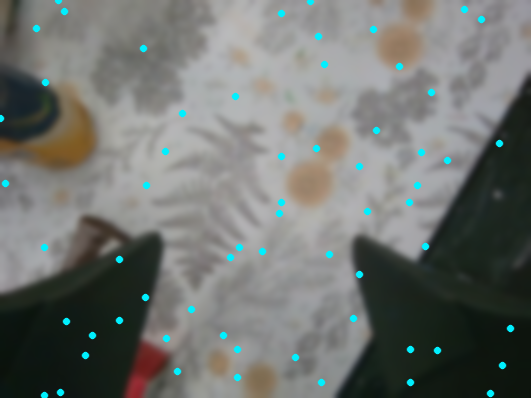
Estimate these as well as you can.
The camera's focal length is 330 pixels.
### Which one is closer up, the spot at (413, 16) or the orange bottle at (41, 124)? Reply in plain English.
The closer one is the orange bottle at (41, 124).

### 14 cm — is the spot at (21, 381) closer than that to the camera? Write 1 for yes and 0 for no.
1

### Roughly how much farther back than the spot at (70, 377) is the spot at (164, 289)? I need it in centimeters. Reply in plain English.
Close to 20.4 cm.

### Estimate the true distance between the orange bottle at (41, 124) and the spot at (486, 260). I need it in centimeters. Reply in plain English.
About 36.9 cm.

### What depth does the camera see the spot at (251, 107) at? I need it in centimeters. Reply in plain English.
Roughly 29.0 cm from the viewpoint.

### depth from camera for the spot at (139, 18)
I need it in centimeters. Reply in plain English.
I'd say 29.9 cm.

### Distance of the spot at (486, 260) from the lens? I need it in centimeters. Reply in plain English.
It's 27.7 cm away.

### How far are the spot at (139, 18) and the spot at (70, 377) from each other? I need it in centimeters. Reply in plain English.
Somewhere around 31.1 cm.

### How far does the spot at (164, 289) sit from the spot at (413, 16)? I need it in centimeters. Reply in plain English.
Roughly 32.8 cm in a straight line.

